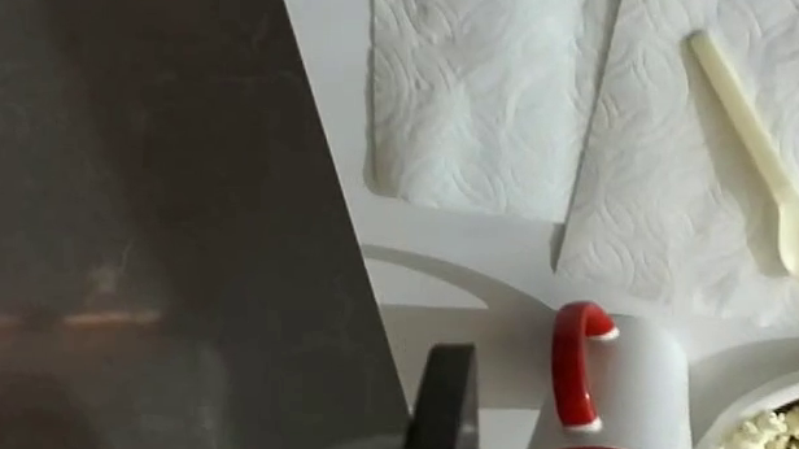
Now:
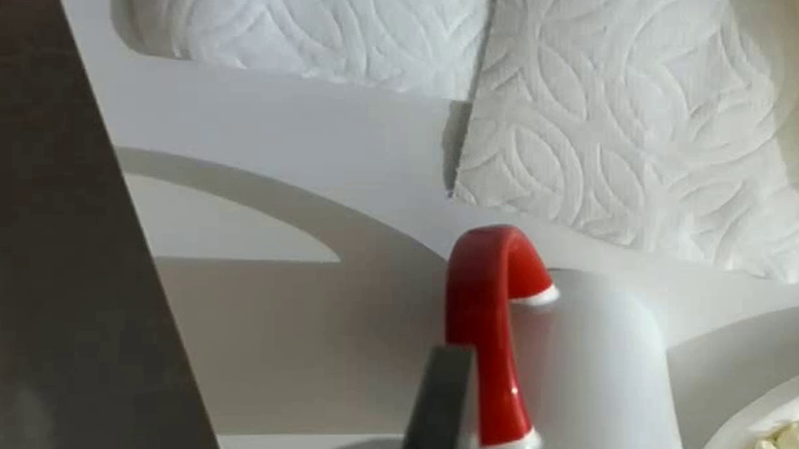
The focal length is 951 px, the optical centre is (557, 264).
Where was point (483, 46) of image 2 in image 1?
[573, 194]
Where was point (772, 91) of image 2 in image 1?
[743, 220]
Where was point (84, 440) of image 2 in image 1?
[253, 390]
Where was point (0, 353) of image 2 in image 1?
[187, 318]
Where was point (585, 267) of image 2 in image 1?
[636, 314]
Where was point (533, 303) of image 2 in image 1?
[602, 338]
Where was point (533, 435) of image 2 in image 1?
[598, 420]
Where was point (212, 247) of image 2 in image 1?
[413, 299]
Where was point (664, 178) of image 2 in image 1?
[682, 267]
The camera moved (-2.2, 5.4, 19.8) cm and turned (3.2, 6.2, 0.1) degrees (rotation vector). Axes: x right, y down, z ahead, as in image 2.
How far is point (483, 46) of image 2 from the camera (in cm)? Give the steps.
In image 1: (573, 194)
Lens distortion: small
Without the rotation = (573, 194) rotated by (-3.2, -6.2, -0.1) degrees = (470, 247)
Parallax in y = 247 - 46 = 201 px
Pixels from centre = 247 - 264 = -17 px
Depth = (focal length * move down - pixels from centre * move ahead) / parallax = (951 * 5.4 - (-17) * 19.8) / 201 = (5135.4 - (-336.6)) / 201 = 5472 / 201 = 27.2 cm
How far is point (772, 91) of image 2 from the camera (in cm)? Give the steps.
In image 1: (743, 220)
Lens distortion: small
Without the rotation = (743, 220) rotated by (-3.2, -6.2, -0.1) degrees = (638, 273)
Parallax in y = 273 - 91 = 182 px
Pixels from centre = 273 - 264 = 9 px
Depth = (focal length * move down - pixels from centre * move ahead) / parallax = (951 * 5.4 - 9 * 19.8) / 182 = (5135.4 - 178.2) / 182 = 4957.2 / 182 = 27.2 cm
